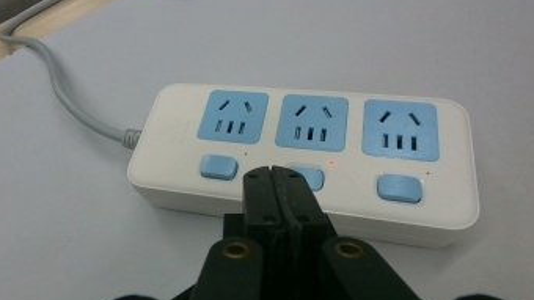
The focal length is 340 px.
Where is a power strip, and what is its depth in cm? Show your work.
Position in the image: (379, 148)
Edge pixels: (135, 152), (475, 175)
Span in the image = sqrt((475 - 135)^2 + (175 - 152)^2) = 341 px
Real span ≈ 16.4 cm
Distance = focal length * real span / span in the image = 340 * 16.4 / 341 = 16.4 cm
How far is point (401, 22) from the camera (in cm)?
24.3
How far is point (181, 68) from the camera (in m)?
0.25
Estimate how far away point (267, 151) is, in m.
0.17
